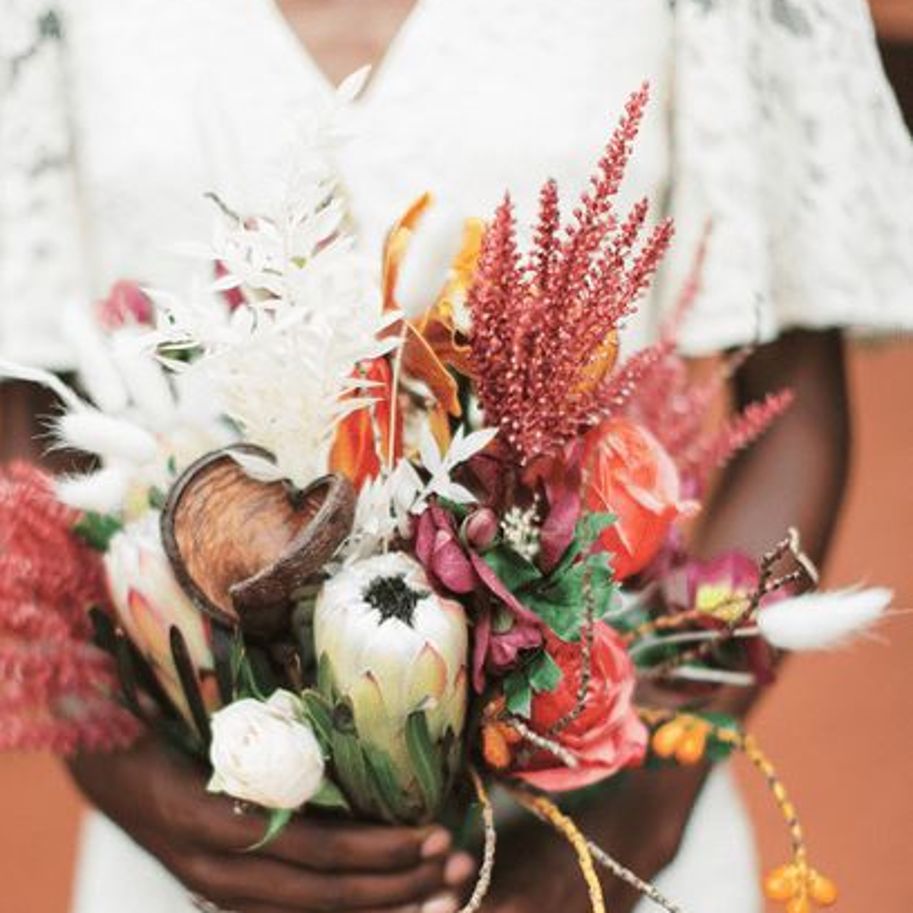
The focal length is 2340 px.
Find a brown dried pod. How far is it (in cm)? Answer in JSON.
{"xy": [251, 538], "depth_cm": 107.6}
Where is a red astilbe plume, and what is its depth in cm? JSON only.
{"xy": [562, 305], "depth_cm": 98.4}
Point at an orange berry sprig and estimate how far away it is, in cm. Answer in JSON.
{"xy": [775, 885], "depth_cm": 106.4}
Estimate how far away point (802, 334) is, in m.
1.42
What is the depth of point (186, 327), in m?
1.02
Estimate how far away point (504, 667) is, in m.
1.06
